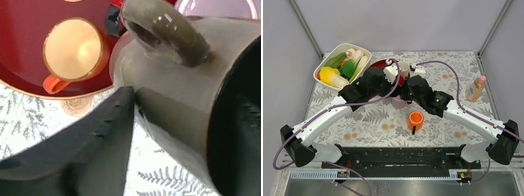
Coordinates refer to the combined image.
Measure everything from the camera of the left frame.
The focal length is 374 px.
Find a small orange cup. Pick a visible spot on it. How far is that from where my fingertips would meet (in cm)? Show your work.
Where the fingertips would meet: at (178, 92), depth ≈ 14.9 cm
Small orange cup: at (73, 49), depth ≈ 37.4 cm
Forward = object depth − fingertip depth = 37.4 − 14.9 = 22.5 cm
Right of the fingertips ≈ -10.9 cm
Down from the fingertips ≈ -1.5 cm
Total distance = √(forward² + right² + down²) = √(22.5² + (-10.9)² + (-1.5)²) = 25.0 cm
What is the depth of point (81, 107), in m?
0.426
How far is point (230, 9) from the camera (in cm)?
32.3
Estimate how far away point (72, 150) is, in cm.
8.1
